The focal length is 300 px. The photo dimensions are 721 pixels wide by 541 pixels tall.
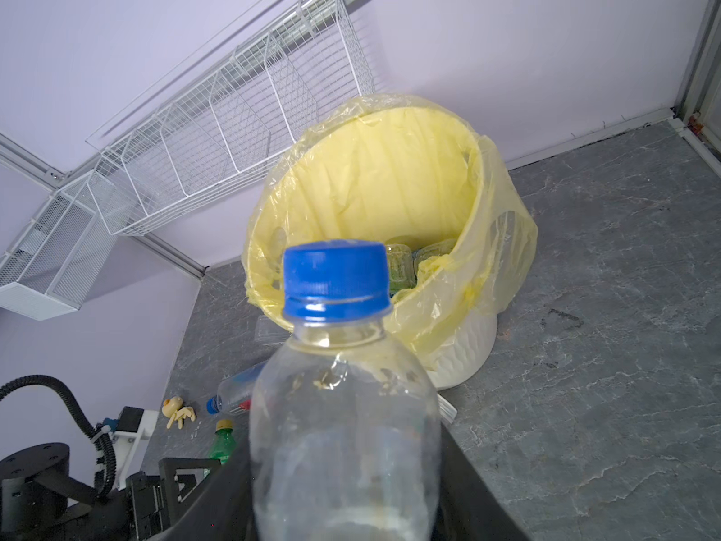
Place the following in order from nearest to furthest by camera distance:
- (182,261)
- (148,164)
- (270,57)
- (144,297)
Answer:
1. (270,57)
2. (148,164)
3. (144,297)
4. (182,261)

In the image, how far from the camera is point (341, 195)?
17.38 inches

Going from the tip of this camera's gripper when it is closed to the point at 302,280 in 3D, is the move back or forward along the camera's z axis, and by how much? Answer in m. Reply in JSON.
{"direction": "back", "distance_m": 0.020}

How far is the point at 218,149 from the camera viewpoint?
1.995 ft

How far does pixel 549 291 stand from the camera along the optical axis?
0.472 meters

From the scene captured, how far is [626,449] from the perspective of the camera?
14.27 inches

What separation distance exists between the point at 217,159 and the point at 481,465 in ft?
2.258

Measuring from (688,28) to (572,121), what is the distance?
0.162m

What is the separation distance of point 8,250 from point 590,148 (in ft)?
3.728

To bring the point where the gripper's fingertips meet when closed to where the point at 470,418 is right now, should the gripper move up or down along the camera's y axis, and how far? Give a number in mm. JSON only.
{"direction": "down", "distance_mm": 147}

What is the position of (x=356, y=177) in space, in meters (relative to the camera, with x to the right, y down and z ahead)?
(-0.007, -0.125, 0.428)

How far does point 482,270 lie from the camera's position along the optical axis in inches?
10.57

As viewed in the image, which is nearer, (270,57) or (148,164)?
(270,57)

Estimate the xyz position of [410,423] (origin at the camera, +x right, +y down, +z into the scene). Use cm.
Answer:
(1.1, 3.3, 7.1)

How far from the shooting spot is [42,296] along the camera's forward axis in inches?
19.93

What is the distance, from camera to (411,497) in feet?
0.220

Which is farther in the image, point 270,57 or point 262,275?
point 270,57

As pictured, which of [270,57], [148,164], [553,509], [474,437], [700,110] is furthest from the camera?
[148,164]

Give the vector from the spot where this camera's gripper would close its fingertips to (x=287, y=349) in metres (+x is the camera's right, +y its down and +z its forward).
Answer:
(-0.014, -0.028, -0.015)

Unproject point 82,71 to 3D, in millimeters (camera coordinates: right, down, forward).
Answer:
(-483, -322, 489)

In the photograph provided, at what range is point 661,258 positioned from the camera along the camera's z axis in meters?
0.431

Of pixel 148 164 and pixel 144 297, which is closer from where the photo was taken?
pixel 148 164

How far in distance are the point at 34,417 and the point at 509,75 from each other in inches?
41.80

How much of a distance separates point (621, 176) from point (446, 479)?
619mm

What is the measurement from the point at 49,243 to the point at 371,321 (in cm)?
81.1

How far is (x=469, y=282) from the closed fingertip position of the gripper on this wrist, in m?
0.198

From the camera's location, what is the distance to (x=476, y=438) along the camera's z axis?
42.6 centimetres
